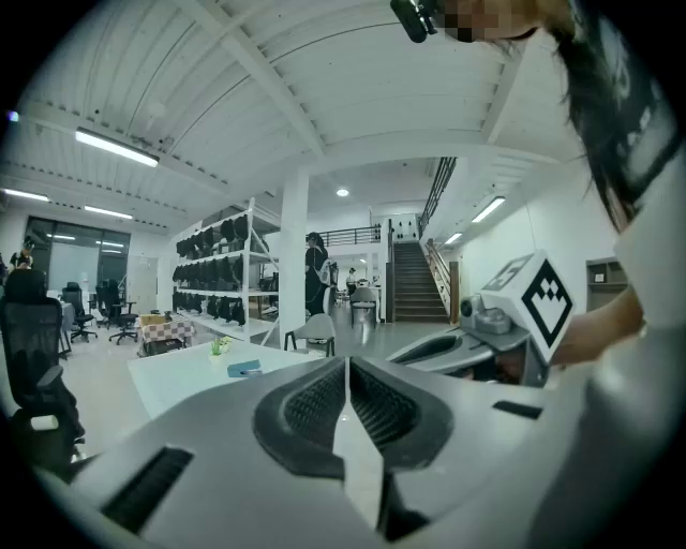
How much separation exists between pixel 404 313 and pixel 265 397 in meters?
3.912

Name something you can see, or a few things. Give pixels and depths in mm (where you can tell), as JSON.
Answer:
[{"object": "stapler", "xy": [244, 369], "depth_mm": 496}, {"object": "table", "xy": [182, 381]}]

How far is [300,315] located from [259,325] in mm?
554

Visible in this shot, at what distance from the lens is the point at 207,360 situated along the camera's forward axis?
1.811ft

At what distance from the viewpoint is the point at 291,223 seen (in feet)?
6.171

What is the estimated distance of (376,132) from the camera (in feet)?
5.096

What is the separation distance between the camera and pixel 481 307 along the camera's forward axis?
0.142m

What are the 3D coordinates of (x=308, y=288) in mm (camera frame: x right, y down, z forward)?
(-510, 194, 2190)

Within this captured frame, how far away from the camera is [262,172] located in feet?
7.116

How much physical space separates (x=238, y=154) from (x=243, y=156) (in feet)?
0.264

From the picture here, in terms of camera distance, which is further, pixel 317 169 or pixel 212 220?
pixel 212 220

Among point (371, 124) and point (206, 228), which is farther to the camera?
point (206, 228)

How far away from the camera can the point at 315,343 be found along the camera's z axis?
219.8 cm

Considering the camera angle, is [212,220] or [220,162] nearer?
[220,162]

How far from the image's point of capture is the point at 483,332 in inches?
4.96

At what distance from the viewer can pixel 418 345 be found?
17.3 cm

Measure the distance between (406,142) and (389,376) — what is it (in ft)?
7.362

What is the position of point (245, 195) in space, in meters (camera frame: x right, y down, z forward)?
(-1.842, -1.477, 2.557)
